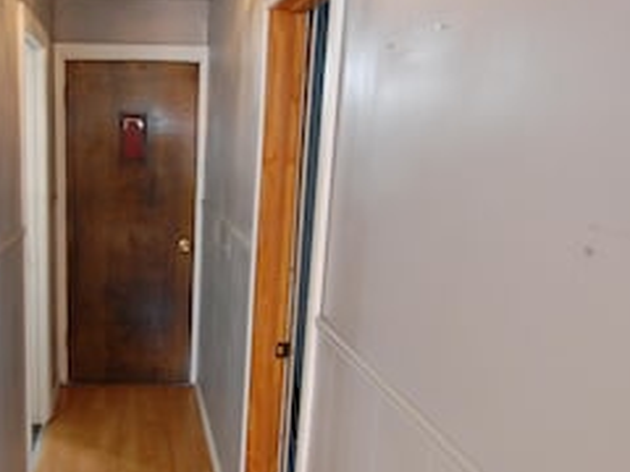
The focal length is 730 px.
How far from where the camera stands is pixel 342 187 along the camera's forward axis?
1512 millimetres

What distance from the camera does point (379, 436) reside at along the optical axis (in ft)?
4.06

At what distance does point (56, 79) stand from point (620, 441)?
3.93 metres

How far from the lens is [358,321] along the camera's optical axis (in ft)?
4.54

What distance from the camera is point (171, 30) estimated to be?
4285 millimetres

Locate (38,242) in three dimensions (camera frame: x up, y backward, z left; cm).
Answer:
(-3, -359, 144)

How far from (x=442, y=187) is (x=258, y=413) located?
5.28ft

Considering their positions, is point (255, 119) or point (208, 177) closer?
point (255, 119)

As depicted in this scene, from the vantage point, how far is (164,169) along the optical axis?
4345mm

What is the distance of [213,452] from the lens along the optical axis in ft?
11.4

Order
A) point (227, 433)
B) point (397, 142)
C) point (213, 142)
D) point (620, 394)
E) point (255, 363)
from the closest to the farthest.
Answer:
point (620, 394), point (397, 142), point (255, 363), point (227, 433), point (213, 142)

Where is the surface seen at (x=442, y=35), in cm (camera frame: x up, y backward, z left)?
(27, -109, -16)

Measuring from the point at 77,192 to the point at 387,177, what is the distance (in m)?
3.36

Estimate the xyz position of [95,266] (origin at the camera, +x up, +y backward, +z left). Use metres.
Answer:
(-0.18, -4.31, 1.35)

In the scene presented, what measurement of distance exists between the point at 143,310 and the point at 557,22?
153 inches

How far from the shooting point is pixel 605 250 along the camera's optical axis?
28.5 inches

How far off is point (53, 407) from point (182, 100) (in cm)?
194

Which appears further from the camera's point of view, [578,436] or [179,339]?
[179,339]

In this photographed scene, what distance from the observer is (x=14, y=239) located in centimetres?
276

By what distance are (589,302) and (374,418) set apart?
603 mm

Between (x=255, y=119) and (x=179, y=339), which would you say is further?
(x=179, y=339)

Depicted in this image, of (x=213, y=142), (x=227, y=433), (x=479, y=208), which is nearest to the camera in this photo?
(x=479, y=208)

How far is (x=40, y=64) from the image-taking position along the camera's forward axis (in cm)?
367
